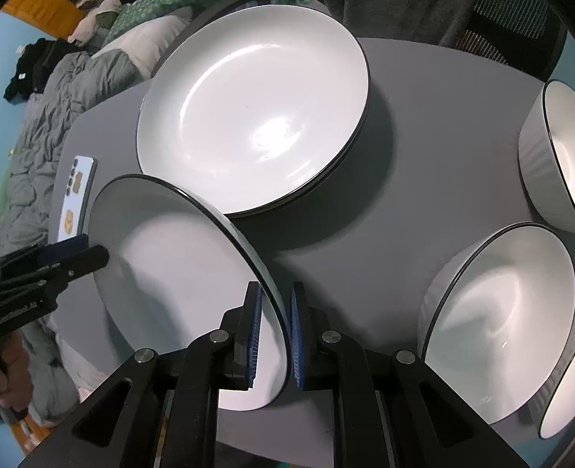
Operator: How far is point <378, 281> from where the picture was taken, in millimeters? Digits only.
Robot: 140
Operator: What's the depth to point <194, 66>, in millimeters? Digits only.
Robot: 155
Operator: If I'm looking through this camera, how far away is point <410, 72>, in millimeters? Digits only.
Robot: 136
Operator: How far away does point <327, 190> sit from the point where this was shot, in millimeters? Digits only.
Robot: 150
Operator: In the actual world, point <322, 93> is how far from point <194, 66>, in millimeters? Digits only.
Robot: 111
